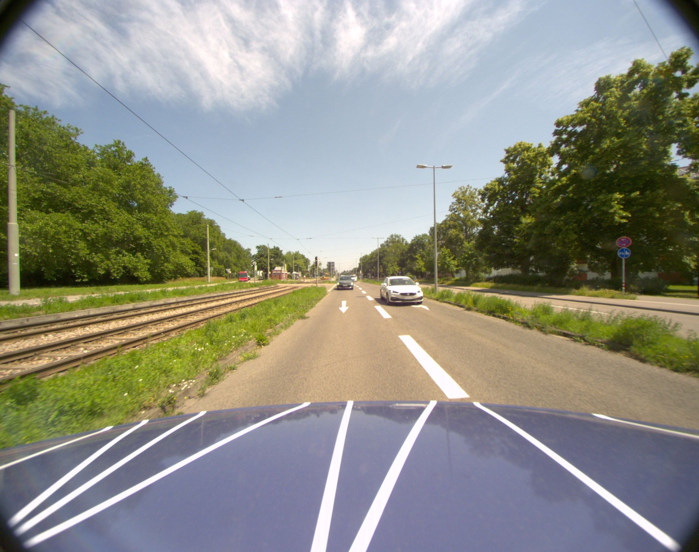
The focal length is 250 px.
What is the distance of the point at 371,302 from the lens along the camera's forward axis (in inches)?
586

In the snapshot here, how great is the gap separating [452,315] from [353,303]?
21.2 feet

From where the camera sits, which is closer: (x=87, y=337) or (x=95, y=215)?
(x=87, y=337)

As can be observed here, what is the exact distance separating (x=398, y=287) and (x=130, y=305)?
13.4 metres

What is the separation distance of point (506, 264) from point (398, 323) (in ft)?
108

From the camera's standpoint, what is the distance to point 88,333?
23.0 ft

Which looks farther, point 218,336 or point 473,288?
point 473,288

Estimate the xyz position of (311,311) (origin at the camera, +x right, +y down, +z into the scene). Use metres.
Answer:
(-1.90, 1.60, 11.81)

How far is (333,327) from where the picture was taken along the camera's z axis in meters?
7.99

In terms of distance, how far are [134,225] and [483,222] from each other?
165 ft

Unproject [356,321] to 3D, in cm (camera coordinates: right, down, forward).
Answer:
(20, 159, 901)

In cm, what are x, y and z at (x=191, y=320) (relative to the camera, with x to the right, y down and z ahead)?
(-611, 159, 942)

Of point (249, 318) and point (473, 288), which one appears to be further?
point (473, 288)

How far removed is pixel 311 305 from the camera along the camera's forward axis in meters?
13.0

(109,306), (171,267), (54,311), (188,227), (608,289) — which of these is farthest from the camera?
(188,227)

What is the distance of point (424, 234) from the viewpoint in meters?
69.5

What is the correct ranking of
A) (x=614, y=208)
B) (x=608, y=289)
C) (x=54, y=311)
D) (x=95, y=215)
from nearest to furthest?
1. (x=54, y=311)
2. (x=614, y=208)
3. (x=608, y=289)
4. (x=95, y=215)

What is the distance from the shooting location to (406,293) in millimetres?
13340

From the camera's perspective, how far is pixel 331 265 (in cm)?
5300

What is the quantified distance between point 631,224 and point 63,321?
3350 centimetres

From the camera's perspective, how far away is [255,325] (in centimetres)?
691

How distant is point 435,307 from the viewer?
40.2ft

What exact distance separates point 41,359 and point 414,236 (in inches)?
2860
